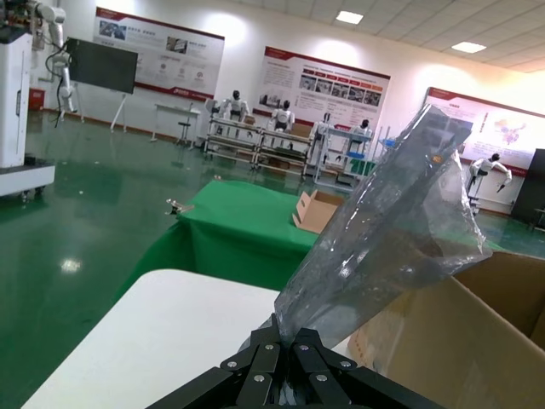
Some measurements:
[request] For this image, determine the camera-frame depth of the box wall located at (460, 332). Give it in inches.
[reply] 9.0 in, roughly.
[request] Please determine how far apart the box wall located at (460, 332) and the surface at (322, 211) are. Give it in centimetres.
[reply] approx 88.7 cm
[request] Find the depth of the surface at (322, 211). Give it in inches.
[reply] Roughly 43.8 in from the viewpoint.
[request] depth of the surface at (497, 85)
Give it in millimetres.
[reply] Roughly 8358 mm from the viewpoint.
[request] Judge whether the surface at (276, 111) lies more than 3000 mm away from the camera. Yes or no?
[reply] yes
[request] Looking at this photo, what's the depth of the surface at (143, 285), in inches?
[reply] It's about 18.0 in away.
